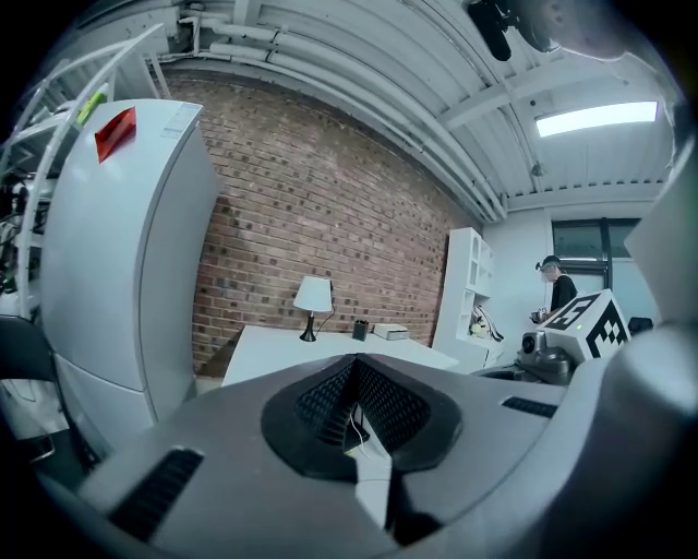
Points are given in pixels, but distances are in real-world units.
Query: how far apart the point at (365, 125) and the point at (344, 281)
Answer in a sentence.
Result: The estimated distance from the point at (344, 281) to the point at (365, 125) is 55.1 inches.
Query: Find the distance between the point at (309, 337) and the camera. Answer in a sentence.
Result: Relative to the camera, the point at (309, 337) sits at a depth of 35.0 inches.
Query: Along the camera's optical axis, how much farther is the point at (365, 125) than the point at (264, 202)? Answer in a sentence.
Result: Compared with the point at (264, 202), the point at (365, 125) is farther from the lens by 11.3 inches.
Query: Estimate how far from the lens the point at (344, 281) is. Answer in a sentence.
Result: The camera sees the point at (344, 281) at a depth of 45.9 inches.
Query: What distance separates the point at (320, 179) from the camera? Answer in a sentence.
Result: Measured from the camera, the point at (320, 179) is 40.3 inches away.
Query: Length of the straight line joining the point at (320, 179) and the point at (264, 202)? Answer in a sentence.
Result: The point at (320, 179) and the point at (264, 202) sit about 16.0 inches from each other.
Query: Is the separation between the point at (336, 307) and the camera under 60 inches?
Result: Yes
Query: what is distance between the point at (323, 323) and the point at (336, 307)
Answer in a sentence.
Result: Between the point at (323, 323) and the point at (336, 307), the distance is 5.7 inches.
